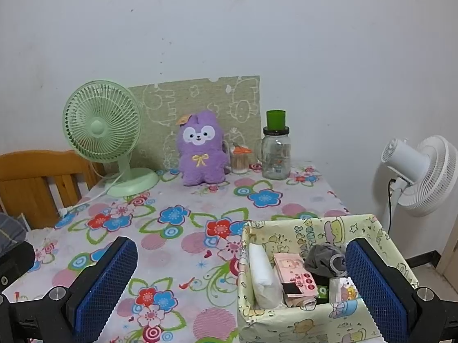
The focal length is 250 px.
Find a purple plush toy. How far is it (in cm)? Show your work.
Position in the image: (202, 150)
Opposite edges: (177, 150), (222, 146)
Size in pixels = √((222 - 177)² + (150 - 146)²) = 45 px
Physical size ≈ 12.9 cm
Depth = focal length × physical size / size in pixels = 250 × 12.9 / 45 = 71.7 cm
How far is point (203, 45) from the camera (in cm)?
69.1
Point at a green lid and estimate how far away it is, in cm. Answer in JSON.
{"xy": [276, 120], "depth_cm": 64.9}
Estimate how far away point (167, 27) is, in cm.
66.1
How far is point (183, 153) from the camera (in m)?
0.698
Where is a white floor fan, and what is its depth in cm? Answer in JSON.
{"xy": [423, 174], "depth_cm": 65.3}
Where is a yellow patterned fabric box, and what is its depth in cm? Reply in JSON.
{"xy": [320, 280], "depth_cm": 29.5}
